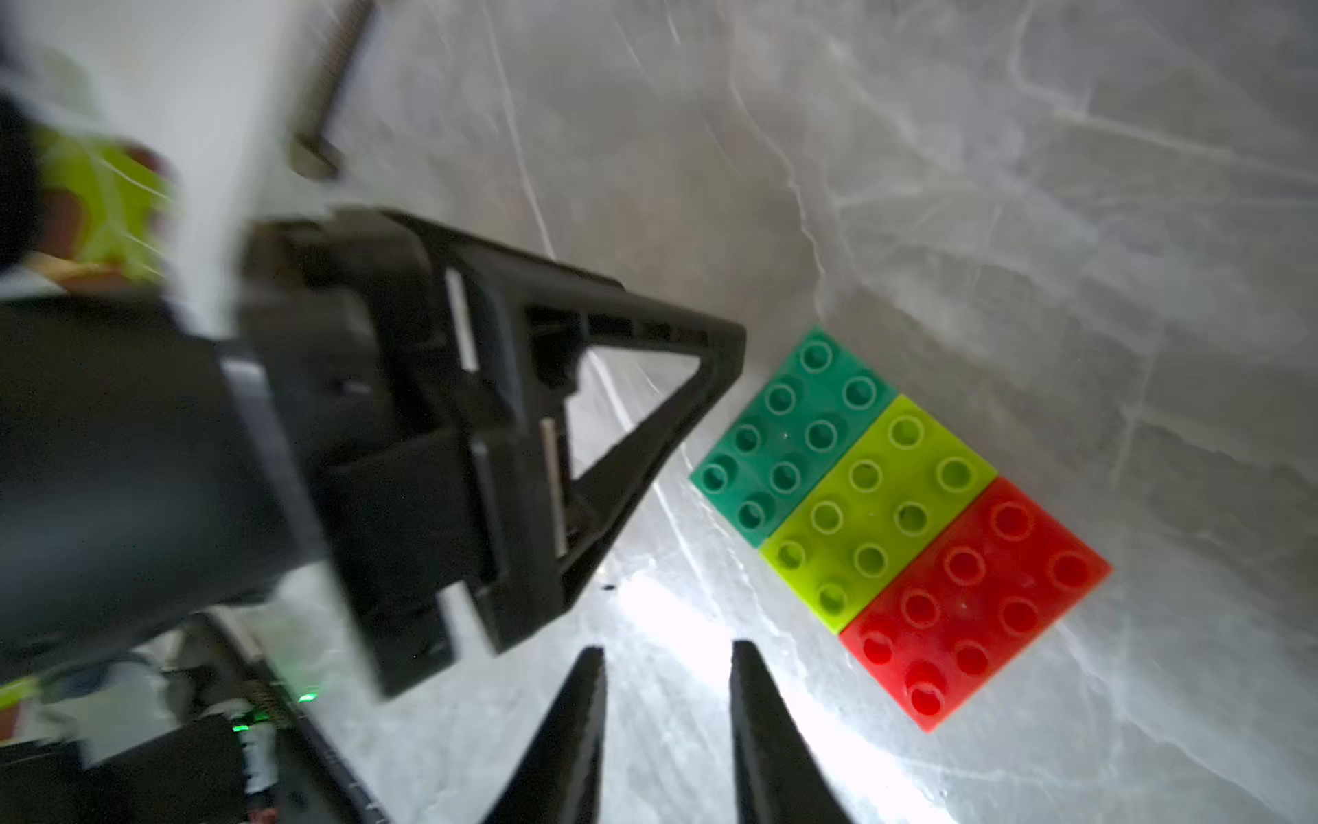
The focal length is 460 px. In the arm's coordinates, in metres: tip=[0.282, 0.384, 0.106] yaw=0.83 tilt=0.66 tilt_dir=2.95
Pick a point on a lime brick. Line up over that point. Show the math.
Lime brick: at (903, 482)
Where the gripper would land: (751, 567)
Error right in the image ≈ 0.052 m
Error up in the image ≈ 0.035 m
Image right, in the arm's axes = (cos(yaw), sin(yaw)) = (cos(0.83), sin(0.83)) = (0.675, 0.738)
Image up, in the arm's axes = (-sin(yaw), cos(yaw)) = (-0.738, 0.675)
Move = error right · image right + error up · image up = 0.052 · (0.675, 0.738) + 0.035 · (-0.738, 0.675) = (0.009, 0.062) m
Goal = tip + move = (0.282, 0.384) + (0.009, 0.062) = (0.291, 0.446) m
Length of the move = √(0.009² + 0.062²) = 0.063 m
Lined up before the move (within 0.02 m)? 0.063 ≥ 0.02, so no
